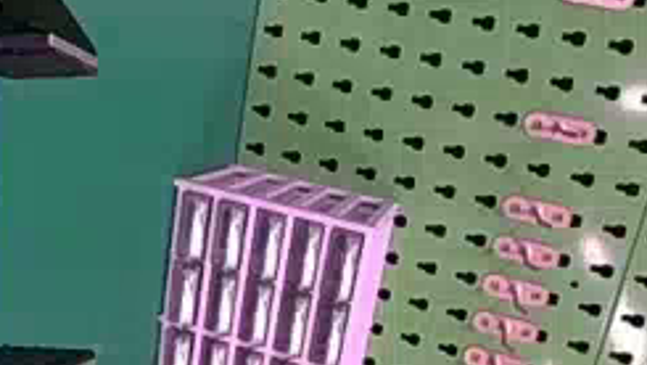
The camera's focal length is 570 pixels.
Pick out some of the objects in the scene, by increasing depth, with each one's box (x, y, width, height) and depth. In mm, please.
- pink plastic hook: [523, 111, 76, 34], 644 mm
- pink plastic hook: [502, 196, 74, 34], 674 mm
- pink plastic hook: [494, 235, 68, 35], 678 mm
- pink plastic hook: [481, 275, 71, 32], 696 mm
- pink plastic hook: [473, 309, 68, 35], 704 mm

